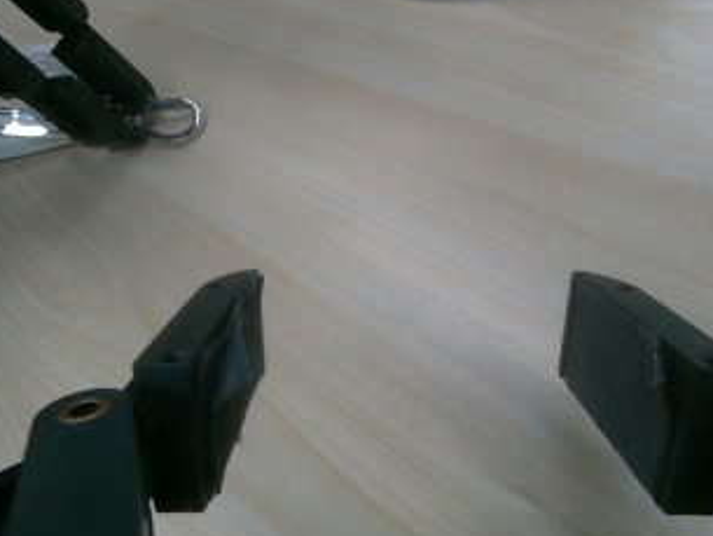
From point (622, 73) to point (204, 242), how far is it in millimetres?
158

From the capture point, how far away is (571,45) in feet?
0.60

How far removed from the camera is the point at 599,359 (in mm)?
90

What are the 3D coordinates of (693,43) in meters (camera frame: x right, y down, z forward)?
(0.112, -0.075, 0.166)

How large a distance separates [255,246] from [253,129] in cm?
5.9

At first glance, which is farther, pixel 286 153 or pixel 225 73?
pixel 225 73

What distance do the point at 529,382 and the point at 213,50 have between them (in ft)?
0.70

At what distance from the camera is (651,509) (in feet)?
0.37

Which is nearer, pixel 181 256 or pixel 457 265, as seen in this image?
pixel 457 265

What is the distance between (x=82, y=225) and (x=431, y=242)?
0.493 feet

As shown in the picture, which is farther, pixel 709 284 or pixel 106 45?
pixel 106 45

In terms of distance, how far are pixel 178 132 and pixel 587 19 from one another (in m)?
0.17

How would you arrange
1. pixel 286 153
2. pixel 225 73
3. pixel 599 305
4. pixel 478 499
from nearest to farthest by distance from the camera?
pixel 599 305, pixel 478 499, pixel 286 153, pixel 225 73

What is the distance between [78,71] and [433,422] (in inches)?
8.03

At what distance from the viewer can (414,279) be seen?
157 millimetres

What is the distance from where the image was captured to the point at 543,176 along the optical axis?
160mm

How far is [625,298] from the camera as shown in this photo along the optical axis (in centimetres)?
8.6

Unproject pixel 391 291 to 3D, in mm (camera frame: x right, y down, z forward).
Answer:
(11, 7, 157)

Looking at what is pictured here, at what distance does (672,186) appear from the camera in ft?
0.48

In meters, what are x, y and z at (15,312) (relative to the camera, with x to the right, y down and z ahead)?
(-0.136, 0.018, 0.204)

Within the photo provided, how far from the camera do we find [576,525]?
115 millimetres

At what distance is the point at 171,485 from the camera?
70 mm

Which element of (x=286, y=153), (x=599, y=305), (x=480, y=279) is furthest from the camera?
(x=286, y=153)
